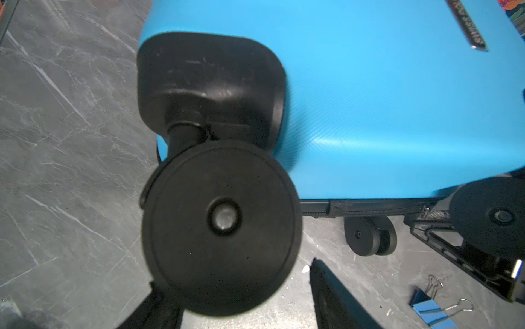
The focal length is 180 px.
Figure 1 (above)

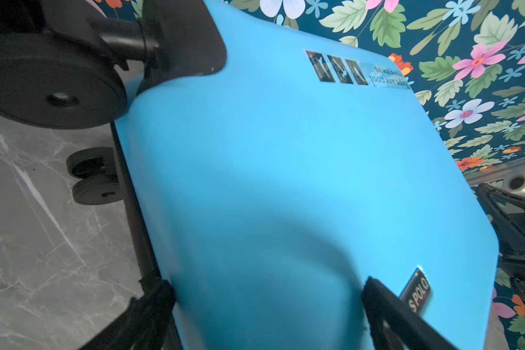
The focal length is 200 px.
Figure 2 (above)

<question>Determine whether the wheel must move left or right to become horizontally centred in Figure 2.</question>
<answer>right</answer>
